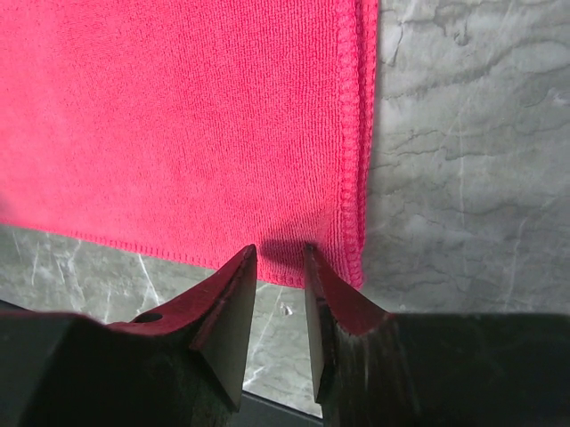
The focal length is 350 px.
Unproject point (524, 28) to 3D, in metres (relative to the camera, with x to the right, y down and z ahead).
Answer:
(0.065, -0.052, 0.097)

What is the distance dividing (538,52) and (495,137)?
0.025 metres

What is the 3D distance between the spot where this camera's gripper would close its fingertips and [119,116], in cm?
9.5

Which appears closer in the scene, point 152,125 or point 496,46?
point 496,46

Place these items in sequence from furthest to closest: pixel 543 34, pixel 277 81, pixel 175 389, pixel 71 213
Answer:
pixel 71 213, pixel 277 81, pixel 543 34, pixel 175 389

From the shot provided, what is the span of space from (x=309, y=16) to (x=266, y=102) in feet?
0.104

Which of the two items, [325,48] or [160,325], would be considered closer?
[160,325]

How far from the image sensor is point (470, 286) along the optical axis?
133mm

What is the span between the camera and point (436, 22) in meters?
0.104

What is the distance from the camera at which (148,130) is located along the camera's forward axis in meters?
0.154

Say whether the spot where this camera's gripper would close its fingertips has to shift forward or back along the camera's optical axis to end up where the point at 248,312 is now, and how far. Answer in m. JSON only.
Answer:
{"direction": "back", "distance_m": 0.023}

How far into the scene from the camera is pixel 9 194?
8.65 inches

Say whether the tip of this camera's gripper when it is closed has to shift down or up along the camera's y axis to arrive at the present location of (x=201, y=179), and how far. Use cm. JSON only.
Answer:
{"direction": "up", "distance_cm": 3.3}

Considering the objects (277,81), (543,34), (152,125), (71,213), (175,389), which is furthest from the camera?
(71,213)

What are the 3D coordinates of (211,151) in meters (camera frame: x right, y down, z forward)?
(-0.033, -0.025, 0.146)

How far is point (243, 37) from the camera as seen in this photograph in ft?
0.400

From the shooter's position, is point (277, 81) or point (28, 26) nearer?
point (277, 81)

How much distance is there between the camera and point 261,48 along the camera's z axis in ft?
0.397

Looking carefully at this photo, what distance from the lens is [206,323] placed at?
72 mm

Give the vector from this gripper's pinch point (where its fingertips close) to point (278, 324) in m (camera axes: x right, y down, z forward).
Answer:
(-0.002, 0.040, 0.032)

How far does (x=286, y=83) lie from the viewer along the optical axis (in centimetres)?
12.3

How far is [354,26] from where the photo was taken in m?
0.107

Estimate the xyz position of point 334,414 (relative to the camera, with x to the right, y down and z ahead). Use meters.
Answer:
(0.009, 0.041, 0.070)

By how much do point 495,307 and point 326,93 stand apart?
0.336ft

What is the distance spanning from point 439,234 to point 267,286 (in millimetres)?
85

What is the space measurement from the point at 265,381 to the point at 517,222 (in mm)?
158

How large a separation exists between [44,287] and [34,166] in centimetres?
11.2
